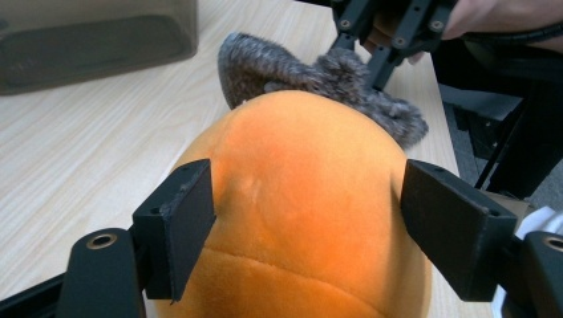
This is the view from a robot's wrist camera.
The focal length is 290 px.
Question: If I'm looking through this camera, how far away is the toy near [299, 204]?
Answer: around 8.9cm

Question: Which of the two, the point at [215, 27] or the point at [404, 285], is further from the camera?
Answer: the point at [215, 27]

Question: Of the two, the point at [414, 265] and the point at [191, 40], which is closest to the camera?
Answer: the point at [414, 265]

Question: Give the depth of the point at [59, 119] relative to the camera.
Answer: around 23.9cm

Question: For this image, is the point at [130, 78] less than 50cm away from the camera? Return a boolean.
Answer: true

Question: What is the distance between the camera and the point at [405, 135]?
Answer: around 17.9cm

